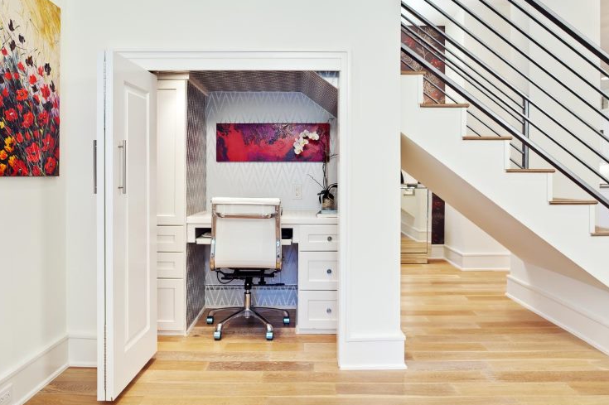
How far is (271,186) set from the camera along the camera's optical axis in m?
4.10

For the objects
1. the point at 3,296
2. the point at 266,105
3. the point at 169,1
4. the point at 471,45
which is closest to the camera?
the point at 3,296

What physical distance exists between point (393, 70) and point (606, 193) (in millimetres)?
6279

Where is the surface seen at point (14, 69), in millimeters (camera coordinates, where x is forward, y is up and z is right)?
(2203, 637, -1384)

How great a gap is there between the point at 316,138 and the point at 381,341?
1888mm

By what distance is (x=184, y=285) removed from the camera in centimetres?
334

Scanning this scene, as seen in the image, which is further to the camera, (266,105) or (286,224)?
(266,105)

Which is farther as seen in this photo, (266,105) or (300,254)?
(266,105)

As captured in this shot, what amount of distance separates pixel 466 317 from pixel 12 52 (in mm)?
3543

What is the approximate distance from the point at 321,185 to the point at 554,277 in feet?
6.47

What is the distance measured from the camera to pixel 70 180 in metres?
2.75

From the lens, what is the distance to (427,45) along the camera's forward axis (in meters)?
3.14

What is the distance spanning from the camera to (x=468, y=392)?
246cm

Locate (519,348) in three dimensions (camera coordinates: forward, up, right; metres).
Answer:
(3.12, -0.96, 1.42)

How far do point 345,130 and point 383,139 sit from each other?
0.23 m

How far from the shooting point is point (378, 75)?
8.98ft

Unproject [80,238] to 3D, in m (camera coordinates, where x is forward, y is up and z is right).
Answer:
(2.76, -0.22, -1.33)

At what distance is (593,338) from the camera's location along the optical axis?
317cm

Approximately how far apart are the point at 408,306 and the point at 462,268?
1863mm

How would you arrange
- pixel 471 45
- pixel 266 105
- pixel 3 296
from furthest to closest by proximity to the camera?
pixel 471 45 → pixel 266 105 → pixel 3 296

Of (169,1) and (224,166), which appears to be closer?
(169,1)

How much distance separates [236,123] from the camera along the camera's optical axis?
4065 millimetres

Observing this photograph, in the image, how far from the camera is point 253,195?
4094mm
